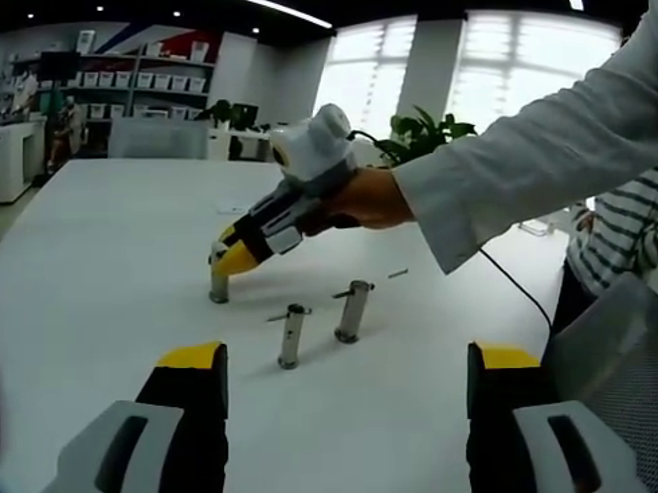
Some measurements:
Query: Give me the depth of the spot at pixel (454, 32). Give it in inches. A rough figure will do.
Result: 86
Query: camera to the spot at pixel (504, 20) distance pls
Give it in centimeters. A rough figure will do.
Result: 176
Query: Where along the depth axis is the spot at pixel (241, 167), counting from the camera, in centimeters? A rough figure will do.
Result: 103
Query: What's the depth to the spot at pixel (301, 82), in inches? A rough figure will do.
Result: 171
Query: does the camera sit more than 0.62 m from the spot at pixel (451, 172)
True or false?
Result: false
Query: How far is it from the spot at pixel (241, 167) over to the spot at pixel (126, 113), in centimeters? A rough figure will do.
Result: 448
